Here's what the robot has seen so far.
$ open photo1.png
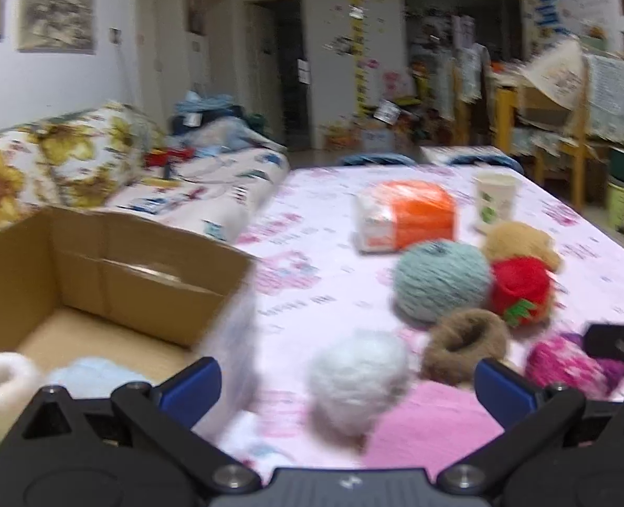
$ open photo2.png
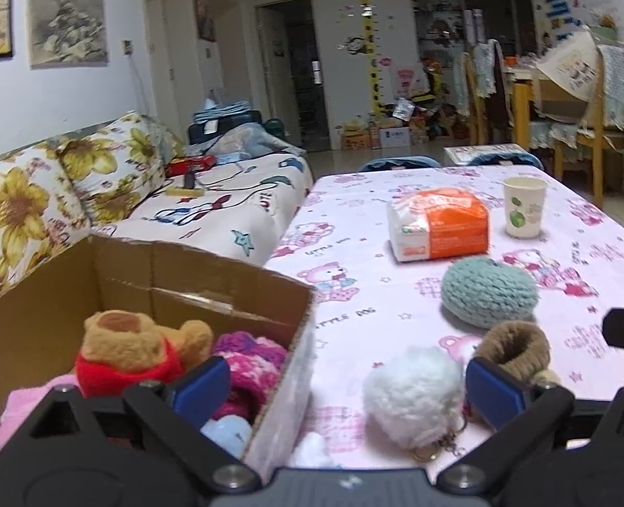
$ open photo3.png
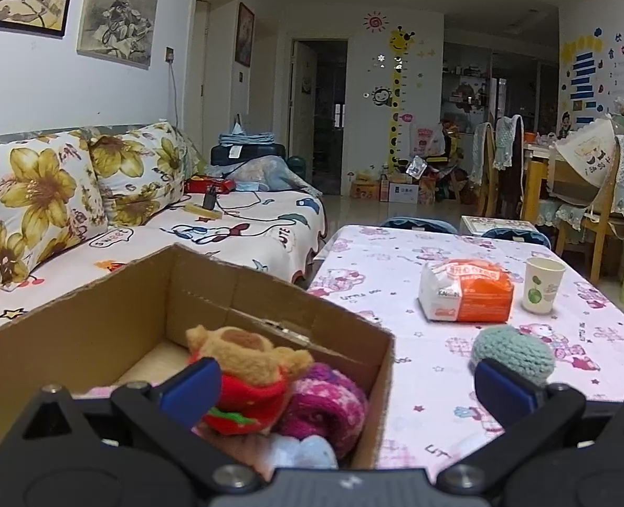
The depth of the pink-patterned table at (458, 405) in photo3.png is 1 foot.
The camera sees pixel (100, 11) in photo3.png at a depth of 4 feet.
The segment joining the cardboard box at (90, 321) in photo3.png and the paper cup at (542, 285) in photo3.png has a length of 2 feet.
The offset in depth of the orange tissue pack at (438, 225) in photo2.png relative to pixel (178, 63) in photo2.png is -7 feet.
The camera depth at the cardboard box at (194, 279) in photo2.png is 1 foot.
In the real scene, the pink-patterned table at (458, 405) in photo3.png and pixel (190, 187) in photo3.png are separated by 6 feet, point to point.
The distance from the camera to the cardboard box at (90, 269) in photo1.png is 1 foot.
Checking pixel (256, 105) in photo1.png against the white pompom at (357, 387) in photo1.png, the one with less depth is the white pompom at (357, 387) in photo1.png.
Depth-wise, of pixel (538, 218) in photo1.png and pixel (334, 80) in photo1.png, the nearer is pixel (538, 218) in photo1.png.
